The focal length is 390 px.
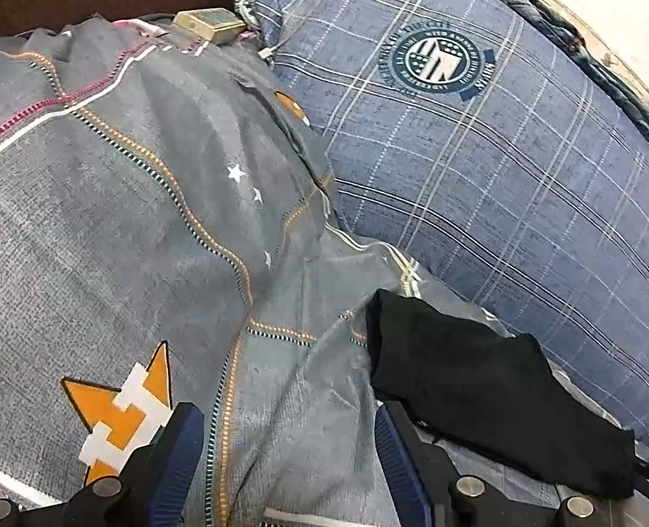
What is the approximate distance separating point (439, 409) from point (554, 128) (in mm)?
453

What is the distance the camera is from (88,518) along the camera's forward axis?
0.175 feet

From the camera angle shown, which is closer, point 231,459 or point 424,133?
point 231,459

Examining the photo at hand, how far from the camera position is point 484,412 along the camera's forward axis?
1.105 feet

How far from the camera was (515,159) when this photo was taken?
510 mm

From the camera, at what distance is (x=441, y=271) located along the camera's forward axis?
21.73 inches

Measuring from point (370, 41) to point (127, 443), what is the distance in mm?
546

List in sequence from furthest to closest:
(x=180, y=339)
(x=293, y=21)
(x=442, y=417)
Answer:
(x=293, y=21) → (x=442, y=417) → (x=180, y=339)

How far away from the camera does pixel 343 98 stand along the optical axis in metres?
0.506

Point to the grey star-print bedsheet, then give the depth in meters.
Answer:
(66, 248), 0.157 meters

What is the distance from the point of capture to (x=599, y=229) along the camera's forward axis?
20.34 inches

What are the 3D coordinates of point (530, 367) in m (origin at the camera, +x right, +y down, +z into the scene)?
(0.229, 0.107, 0.379)

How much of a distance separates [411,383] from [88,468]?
0.275m

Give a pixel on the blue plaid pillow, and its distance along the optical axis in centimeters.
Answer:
[518, 172], 51.3 centimeters

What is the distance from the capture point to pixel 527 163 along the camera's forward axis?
0.510 metres

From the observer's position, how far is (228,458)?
0.219m

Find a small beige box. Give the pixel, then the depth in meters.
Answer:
[209, 26], 0.380 meters

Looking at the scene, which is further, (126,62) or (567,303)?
(567,303)

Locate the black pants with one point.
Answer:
[492,395]

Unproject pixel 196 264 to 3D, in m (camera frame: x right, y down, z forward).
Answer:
(-0.082, -0.001, 0.244)

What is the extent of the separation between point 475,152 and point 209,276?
1.388 ft
